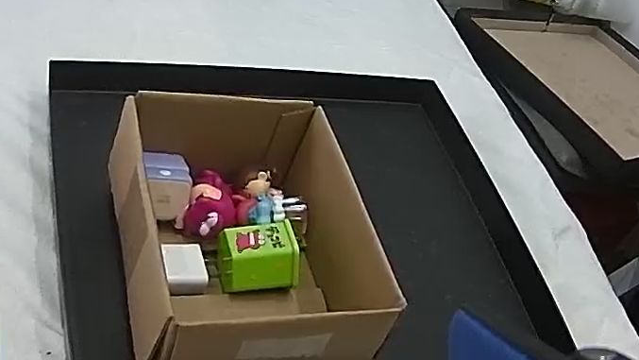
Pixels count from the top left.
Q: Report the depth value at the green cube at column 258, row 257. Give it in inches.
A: The green cube at column 258, row 257 appears at a camera distance of 19.4 in.
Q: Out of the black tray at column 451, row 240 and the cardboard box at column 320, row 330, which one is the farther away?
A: Seen from the camera, of the black tray at column 451, row 240 and the cardboard box at column 320, row 330 the further one is the black tray.
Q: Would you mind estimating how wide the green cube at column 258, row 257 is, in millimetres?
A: To fit around the green cube at column 258, row 257, the fingers should spread 57 mm.
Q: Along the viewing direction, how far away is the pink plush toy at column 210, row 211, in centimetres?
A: The pink plush toy at column 210, row 211 is at a depth of 52.3 cm.
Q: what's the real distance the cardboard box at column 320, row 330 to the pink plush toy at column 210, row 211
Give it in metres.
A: The pink plush toy at column 210, row 211 lies at a distance from the cardboard box at column 320, row 330 of about 0.145 m.
